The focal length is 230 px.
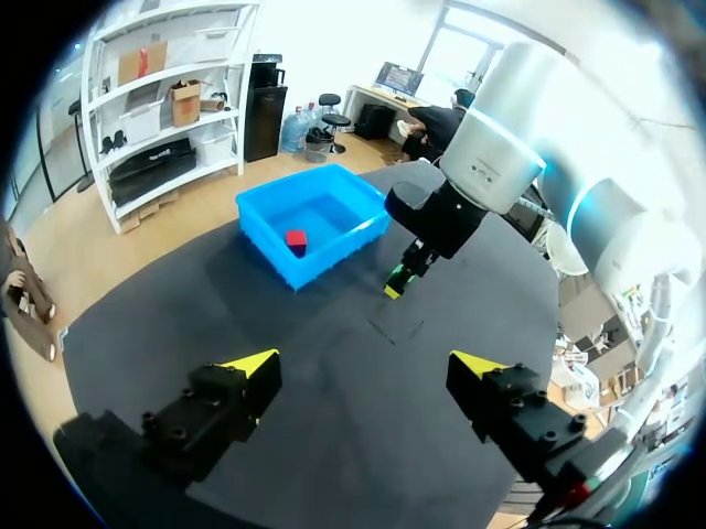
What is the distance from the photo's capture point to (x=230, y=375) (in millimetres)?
69

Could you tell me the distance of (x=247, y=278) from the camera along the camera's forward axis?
0.309 meters

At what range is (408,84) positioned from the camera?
211.1cm

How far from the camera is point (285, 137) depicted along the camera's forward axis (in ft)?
6.051

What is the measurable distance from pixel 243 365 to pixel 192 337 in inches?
8.91

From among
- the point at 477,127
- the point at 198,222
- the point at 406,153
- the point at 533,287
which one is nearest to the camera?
the point at 477,127

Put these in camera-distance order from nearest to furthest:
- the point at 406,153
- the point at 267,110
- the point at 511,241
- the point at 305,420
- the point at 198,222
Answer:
1. the point at 305,420
2. the point at 511,241
3. the point at 198,222
4. the point at 267,110
5. the point at 406,153

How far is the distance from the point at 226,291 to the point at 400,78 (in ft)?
9.962

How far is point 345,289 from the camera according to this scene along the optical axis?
34.8 centimetres

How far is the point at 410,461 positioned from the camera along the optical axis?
0.212 metres

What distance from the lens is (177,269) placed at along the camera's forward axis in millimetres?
275

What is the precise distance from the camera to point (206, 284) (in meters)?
0.280

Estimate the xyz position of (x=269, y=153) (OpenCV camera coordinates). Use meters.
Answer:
(-0.851, -1.052, 1.794)

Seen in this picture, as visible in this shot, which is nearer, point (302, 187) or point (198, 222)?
point (302, 187)

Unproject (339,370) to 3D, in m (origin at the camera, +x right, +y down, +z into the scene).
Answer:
(-0.030, 0.125, 0.267)

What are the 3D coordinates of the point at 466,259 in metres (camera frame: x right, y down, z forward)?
(0.231, -0.023, 0.490)

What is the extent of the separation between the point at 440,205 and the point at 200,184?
1.857m

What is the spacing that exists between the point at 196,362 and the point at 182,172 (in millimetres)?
1661

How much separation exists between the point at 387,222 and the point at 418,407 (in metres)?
0.309

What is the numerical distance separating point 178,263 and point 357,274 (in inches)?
11.75

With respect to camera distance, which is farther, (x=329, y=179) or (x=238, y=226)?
(x=329, y=179)

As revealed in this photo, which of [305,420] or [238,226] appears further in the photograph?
[238,226]

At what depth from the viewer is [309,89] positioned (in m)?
1.729
